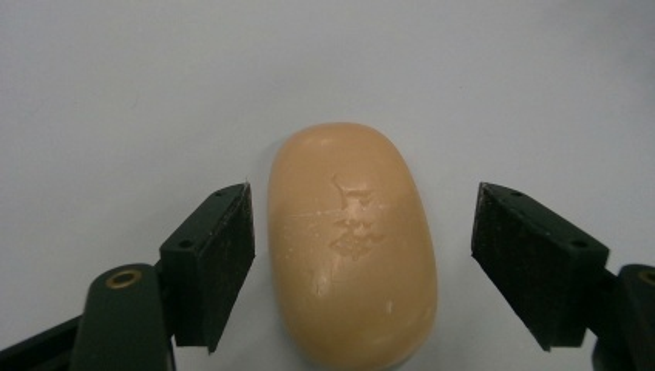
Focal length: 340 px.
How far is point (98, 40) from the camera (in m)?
0.178
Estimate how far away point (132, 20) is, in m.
0.186
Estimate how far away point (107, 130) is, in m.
0.155
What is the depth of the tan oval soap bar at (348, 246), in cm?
11.8
